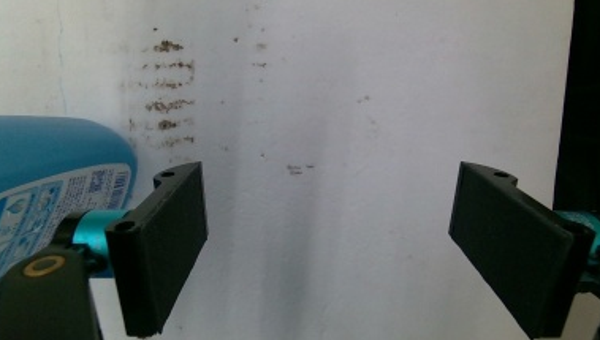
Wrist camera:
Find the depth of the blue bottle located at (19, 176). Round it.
Depth: 5 inches.
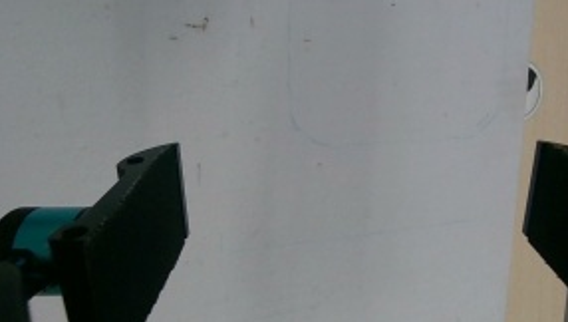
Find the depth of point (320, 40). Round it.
Depth: 12 inches.
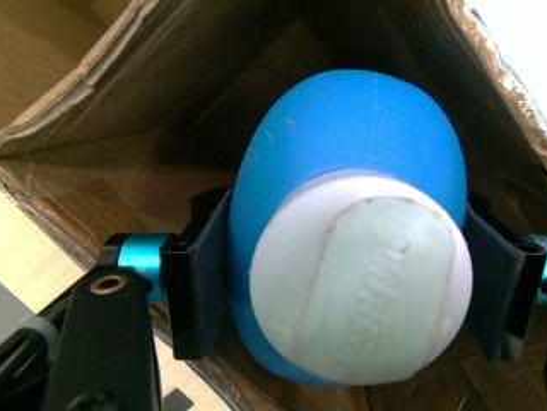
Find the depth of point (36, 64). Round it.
Depth: 5 inches.
